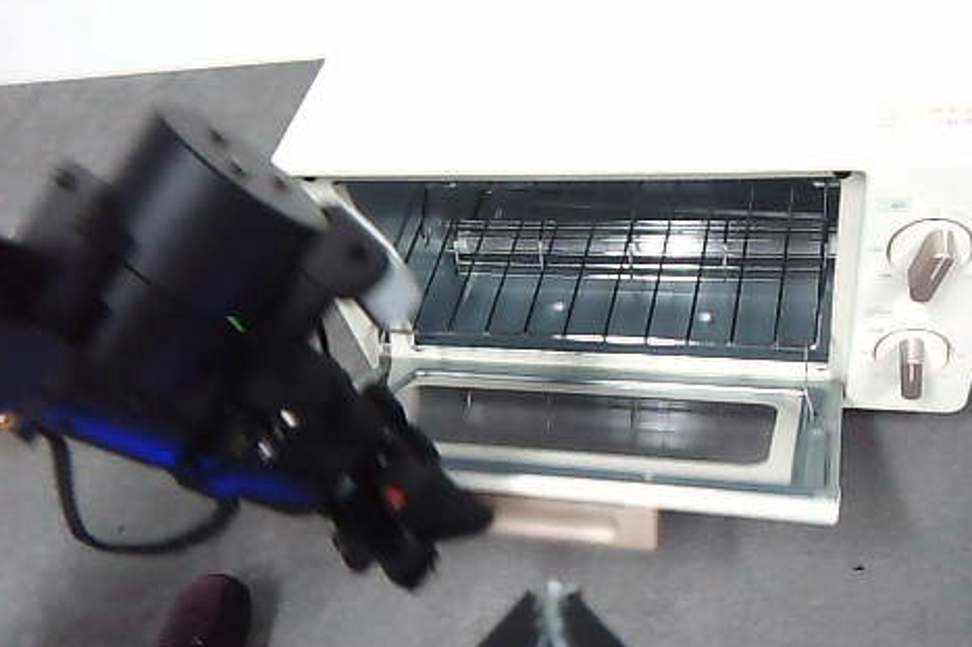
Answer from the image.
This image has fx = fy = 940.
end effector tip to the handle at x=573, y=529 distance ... 0.396 meters.
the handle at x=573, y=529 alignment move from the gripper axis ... Right by 0.010 meters; down by 0.170 meters.
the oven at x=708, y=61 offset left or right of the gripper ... Right by 0.076 meters.
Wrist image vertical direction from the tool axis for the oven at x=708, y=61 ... Up.
